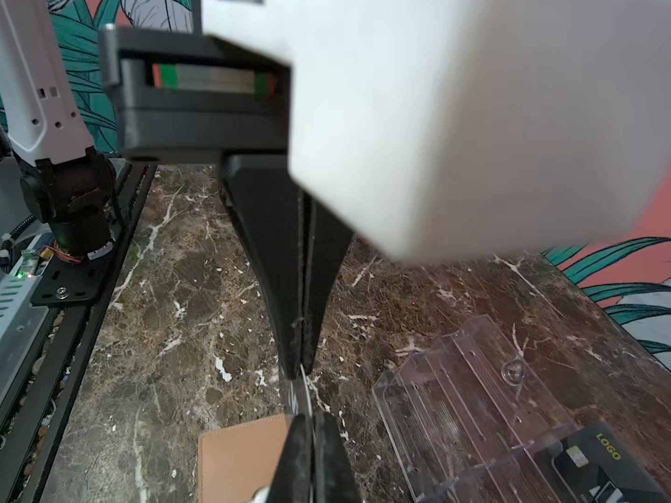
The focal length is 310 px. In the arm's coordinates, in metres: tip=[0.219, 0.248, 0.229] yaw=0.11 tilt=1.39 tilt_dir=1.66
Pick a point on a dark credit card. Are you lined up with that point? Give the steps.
Dark credit card: pixel (604, 478)
Going straight down, the gripper lands: below the picture
Offset right in the picture ≈ 0.219 m
Offset up in the picture ≈ 0.038 m
Picture right, in the arm's axes = (cos(yaw), sin(yaw)) = (cos(0.11), sin(0.11)) = (0.994, 0.110)
Picture up, in the arm's axes = (-sin(yaw), cos(yaw)) = (-0.110, 0.994)
Move = offset right × picture right + offset up × picture up = 0.219 × (0.994, 0.110) + 0.038 × (-0.110, 0.994) = (0.214, 0.062) m
Target = tip + move = (0.219, 0.248) + (0.214, 0.062) = (0.433, 0.310) m
Length of the move = √(0.214² + 0.062²) = 0.223 m
Lined up (within 0.02 m)? 0.223 ≥ 0.02, so no
